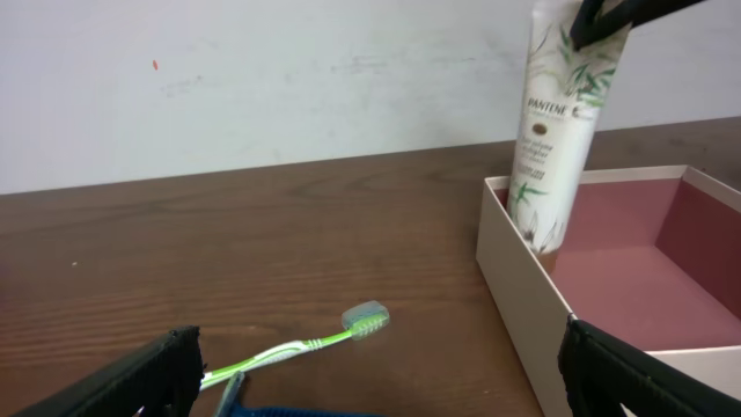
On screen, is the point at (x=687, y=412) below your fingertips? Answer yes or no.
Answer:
Yes
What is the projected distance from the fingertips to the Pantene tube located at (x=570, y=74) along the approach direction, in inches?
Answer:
7.1 in
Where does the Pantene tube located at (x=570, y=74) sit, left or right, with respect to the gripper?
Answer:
Right
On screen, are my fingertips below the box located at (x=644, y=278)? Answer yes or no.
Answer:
Yes
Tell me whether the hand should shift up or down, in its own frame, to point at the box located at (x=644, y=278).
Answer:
Down
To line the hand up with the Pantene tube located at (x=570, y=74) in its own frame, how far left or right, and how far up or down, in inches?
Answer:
Right by 4.9 in, up by 1.8 in
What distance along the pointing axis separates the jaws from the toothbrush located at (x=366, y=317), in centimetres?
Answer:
17.1 cm
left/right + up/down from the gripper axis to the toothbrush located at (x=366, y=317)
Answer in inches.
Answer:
Left by 0.2 in, down by 5.8 in
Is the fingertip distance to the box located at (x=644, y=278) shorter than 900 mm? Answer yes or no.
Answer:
Yes
